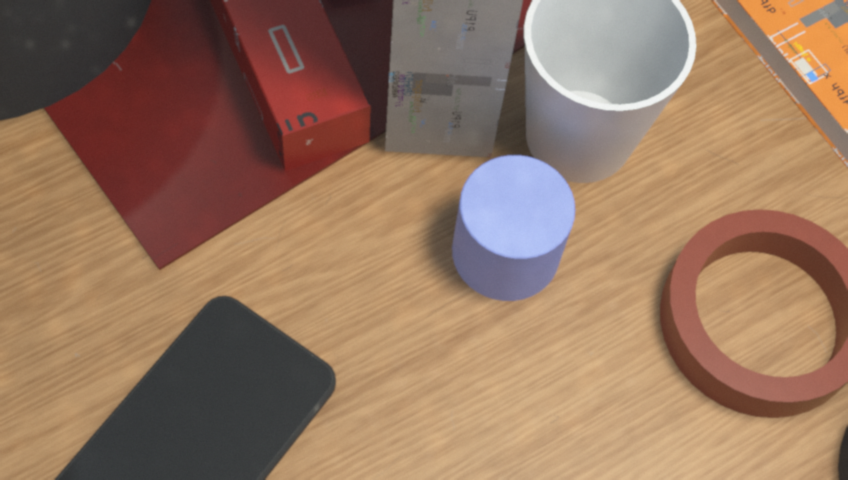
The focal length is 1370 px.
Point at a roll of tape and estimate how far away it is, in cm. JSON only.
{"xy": [709, 359], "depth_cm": 64.8}
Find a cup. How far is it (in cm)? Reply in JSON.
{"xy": [604, 71], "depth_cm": 71.5}
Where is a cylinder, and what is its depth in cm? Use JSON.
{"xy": [512, 227], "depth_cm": 64.2}
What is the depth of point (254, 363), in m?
0.652
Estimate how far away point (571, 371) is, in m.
0.668
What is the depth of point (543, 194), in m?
0.650
